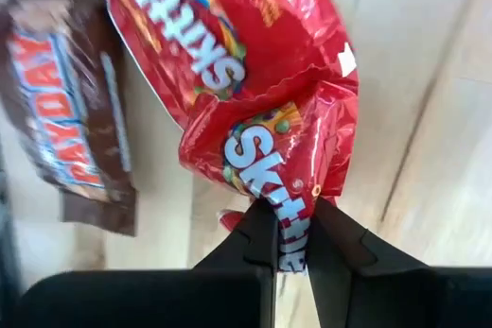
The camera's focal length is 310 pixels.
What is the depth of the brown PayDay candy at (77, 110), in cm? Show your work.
Physical size ≈ 4.0 cm
Opposite edges: (9, 117), (121, 106)
Apparent size = √((121 − 9)² + (117 − 106)²) = 113 px
Distance from the camera = focal length × physical size ÷ apparent size = 310 × 4.0 ÷ 113 = 11.0 cm
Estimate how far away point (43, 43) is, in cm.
9.9
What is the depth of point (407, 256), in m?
0.064
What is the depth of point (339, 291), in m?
0.067
